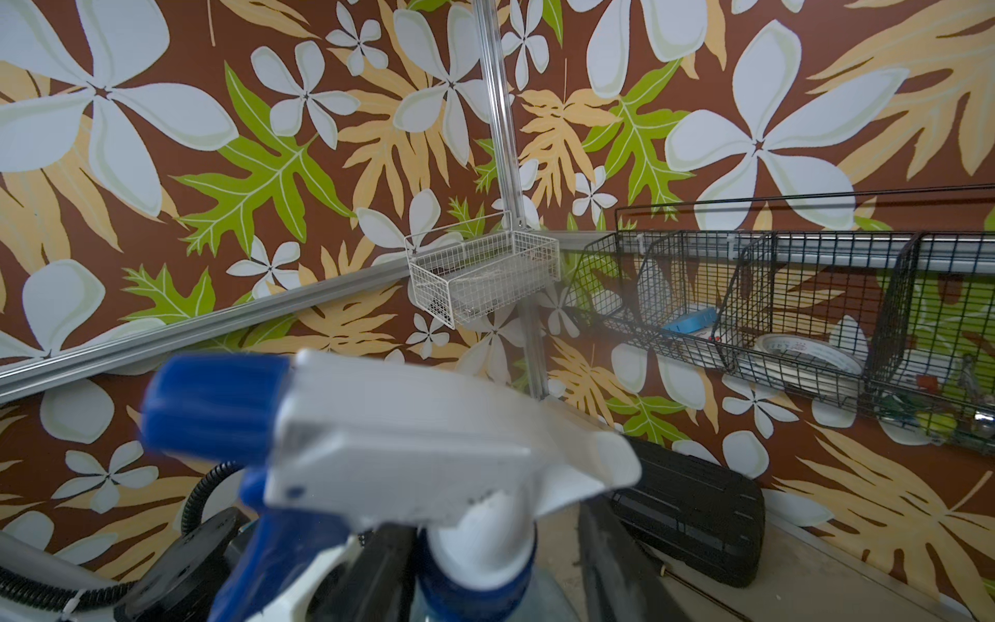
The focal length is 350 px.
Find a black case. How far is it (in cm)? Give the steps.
Position in the image: (692, 508)
Opposite edges: (672, 557), (709, 462)
Span in the image = √((709 − 672)² + (557 − 462)²) = 102 px
Real span ≈ 14.2 cm
Distance = focal length × real span ÷ span in the image = 350 × 14.2 ÷ 102 = 48.7 cm
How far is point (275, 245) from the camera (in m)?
0.56
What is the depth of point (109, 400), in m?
0.48
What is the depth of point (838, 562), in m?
0.45
